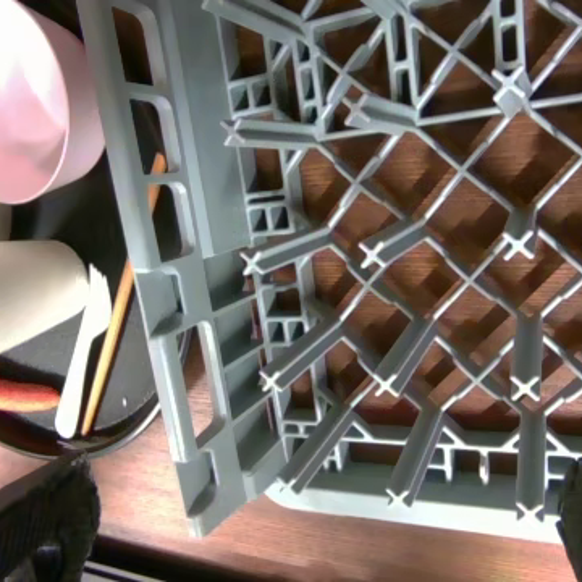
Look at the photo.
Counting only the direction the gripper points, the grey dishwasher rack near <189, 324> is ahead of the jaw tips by 16cm.
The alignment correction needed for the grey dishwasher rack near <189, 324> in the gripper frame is 7cm to the left and 5cm down.
